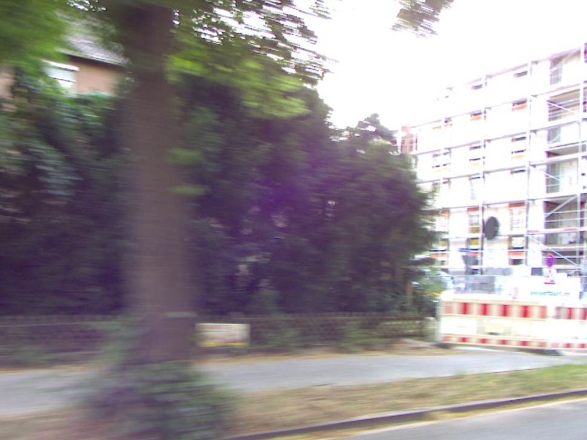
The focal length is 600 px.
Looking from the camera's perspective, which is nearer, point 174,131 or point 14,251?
point 174,131

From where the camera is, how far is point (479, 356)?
449 inches

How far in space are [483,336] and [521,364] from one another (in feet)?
10.8

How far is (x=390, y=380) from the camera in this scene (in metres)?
8.13

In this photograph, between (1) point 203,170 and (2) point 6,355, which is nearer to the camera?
(2) point 6,355

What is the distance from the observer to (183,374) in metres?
5.44

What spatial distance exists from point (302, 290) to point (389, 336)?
2.02 m

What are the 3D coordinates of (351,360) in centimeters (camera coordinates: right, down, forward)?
(95, 227, 1003)

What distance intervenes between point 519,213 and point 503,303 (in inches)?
1097

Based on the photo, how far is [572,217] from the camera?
39.3 meters

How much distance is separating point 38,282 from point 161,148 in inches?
255

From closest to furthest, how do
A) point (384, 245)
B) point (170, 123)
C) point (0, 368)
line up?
point (170, 123) → point (0, 368) → point (384, 245)

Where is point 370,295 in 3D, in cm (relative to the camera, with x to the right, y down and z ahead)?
(202, 195, 1626)

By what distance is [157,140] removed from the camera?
563 centimetres

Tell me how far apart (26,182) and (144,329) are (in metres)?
7.94

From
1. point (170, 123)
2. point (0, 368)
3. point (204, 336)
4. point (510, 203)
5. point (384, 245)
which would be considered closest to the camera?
point (170, 123)

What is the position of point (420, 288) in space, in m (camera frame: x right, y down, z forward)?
(5.05, 2.70, 24.92)

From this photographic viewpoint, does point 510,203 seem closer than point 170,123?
No

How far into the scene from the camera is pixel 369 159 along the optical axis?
13469 mm

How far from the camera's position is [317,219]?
1424cm

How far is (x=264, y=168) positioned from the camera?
13044 mm

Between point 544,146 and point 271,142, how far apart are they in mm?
30939

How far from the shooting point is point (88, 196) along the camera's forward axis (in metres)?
11.0
